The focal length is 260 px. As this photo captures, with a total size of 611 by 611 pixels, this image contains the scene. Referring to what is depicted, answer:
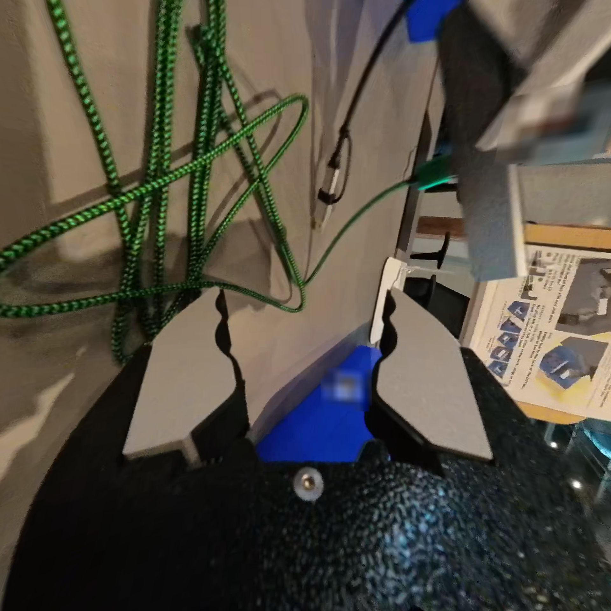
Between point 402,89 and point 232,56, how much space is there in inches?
12.47

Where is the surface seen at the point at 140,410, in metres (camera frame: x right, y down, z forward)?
(-0.043, 0.027, 0.067)

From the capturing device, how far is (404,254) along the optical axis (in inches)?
23.28

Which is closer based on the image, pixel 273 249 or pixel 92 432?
pixel 92 432

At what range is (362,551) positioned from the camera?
0.136ft

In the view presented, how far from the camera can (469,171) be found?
14.3 cm

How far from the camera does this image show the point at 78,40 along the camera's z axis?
0.083m

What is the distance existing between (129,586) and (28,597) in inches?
0.69

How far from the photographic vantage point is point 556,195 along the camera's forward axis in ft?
9.626

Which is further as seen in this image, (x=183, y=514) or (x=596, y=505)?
(x=596, y=505)

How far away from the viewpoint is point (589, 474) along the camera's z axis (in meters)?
3.910

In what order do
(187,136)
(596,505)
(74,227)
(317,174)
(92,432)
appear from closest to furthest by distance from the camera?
(92,432) < (74,227) < (187,136) < (317,174) < (596,505)

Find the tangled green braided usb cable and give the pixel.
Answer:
(141,192)

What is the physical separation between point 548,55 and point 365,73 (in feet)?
0.603

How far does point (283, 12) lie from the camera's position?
14.8 centimetres

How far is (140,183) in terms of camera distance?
0.349 ft

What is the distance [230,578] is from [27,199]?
0.376ft

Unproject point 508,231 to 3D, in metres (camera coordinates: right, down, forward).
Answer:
(0.116, -0.042, 0.146)
